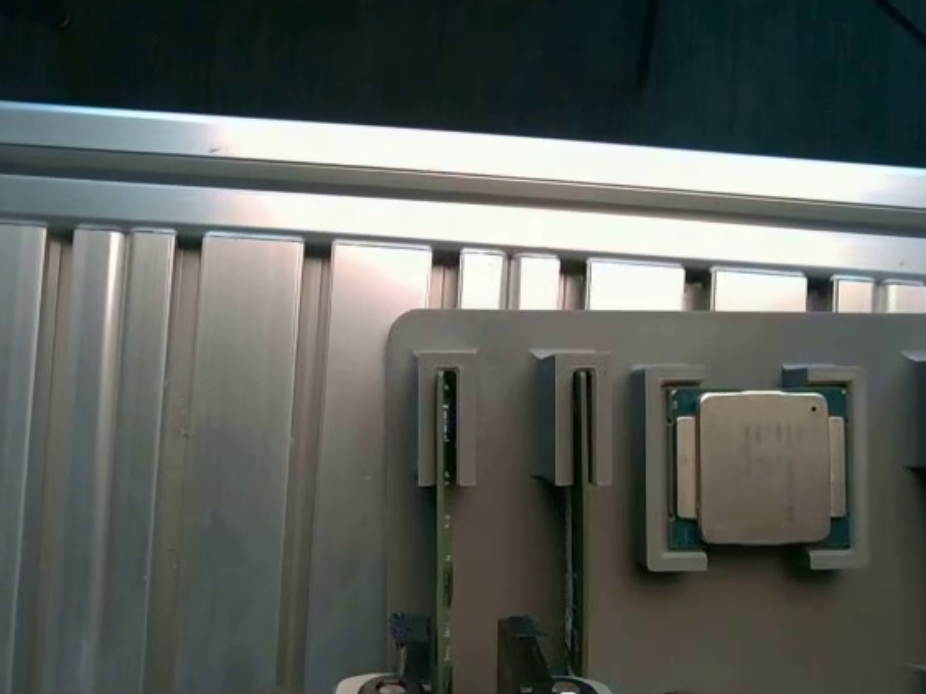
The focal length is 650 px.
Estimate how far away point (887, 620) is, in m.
0.20
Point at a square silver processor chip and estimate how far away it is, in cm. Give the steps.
Location: (763, 459)
Edge pixels: (763, 391), (763, 544)
Size in pixels = 544 - 391 = 153 px
Actual size ≈ 4.3 cm
Depth = focal length · actual size / size in pixels = 650 · 4.3 / 153 = 18.3 cm
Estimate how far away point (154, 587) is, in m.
0.20
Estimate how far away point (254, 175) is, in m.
0.20
